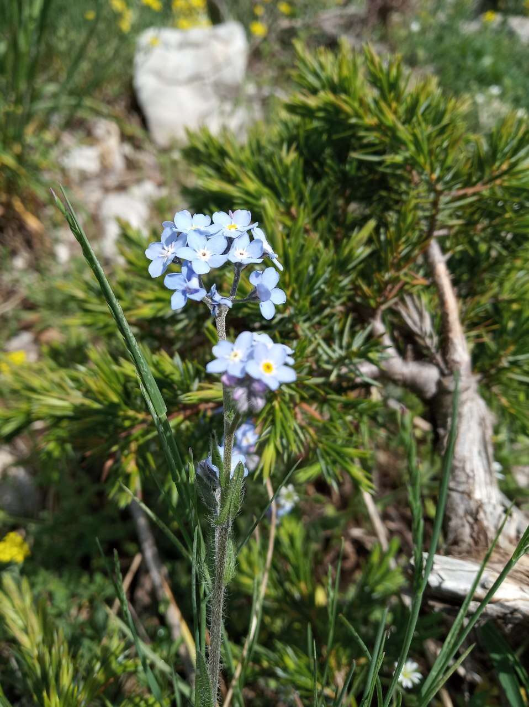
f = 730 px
[request] Which sits in front relative to the camera, the spot at pixel x=487, y=374 or the forget-me-not flower cluster at x=211, y=255?
[reply] the forget-me-not flower cluster at x=211, y=255
[request] Work out how far the hairy green stem at x=222, y=529 is from the camera's viewpoint. [inches]
[reply] 6.3 in
[request] Depth reading at the narrow green leaf at x=113, y=305 (inches)?
[reply] 5.8 in
[request] How far does the camera sit from the spot at pixel x=102, y=388 (inches)?
[reply] 8.4 in
[request] Distance of the narrow green leaf at x=113, y=305 relative to the hairy green stem at x=222, y=529 (inches)?
[reply] 2.1 in
